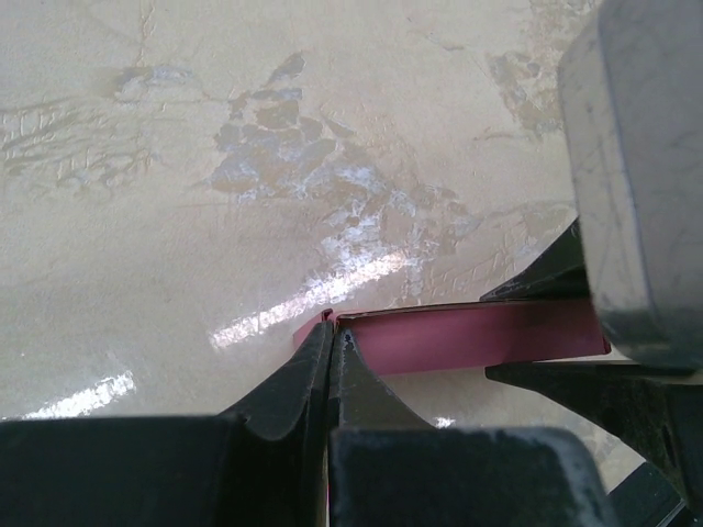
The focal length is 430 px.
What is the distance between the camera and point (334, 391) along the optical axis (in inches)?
3.52

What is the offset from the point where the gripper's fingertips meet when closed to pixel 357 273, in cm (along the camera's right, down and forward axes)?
(0.8, -2.0, 10.5)

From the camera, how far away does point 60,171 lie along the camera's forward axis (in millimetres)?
227

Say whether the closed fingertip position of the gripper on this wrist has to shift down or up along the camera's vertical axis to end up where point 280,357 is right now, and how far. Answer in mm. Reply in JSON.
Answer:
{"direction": "down", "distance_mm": 24}

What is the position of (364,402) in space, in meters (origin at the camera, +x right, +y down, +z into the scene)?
(0.001, 0.026, 0.084)

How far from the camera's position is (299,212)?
10.05 inches

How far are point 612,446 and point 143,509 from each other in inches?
11.99

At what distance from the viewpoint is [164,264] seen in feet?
0.744

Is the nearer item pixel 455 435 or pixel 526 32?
pixel 455 435

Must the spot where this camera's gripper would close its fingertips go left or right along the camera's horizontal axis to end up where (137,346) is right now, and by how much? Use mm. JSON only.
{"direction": "left", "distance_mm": 102}

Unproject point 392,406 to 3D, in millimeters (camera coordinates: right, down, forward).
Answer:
(6, 26, 81)

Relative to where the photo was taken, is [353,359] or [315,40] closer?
[353,359]

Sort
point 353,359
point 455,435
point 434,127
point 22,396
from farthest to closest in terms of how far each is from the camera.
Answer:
point 434,127 > point 22,396 > point 353,359 > point 455,435

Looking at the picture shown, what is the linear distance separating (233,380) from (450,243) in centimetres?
15.4

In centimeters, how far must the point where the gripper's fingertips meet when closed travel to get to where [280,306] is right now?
9.4

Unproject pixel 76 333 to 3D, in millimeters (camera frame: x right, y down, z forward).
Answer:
(-137, 32, 206)

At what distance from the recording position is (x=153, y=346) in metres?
0.213

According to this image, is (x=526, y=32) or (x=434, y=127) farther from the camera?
(x=526, y=32)

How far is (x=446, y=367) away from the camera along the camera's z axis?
16.3 cm

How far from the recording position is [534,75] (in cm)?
34.2

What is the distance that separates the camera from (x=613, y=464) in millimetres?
259

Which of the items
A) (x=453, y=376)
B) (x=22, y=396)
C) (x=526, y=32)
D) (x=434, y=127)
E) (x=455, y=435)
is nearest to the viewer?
(x=455, y=435)

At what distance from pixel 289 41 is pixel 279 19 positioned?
1.9 cm

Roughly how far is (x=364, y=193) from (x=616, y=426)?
192 mm

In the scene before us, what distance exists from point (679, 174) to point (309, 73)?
285 millimetres

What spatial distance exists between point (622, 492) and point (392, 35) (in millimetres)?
341

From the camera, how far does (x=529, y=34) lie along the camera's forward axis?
14.02 inches
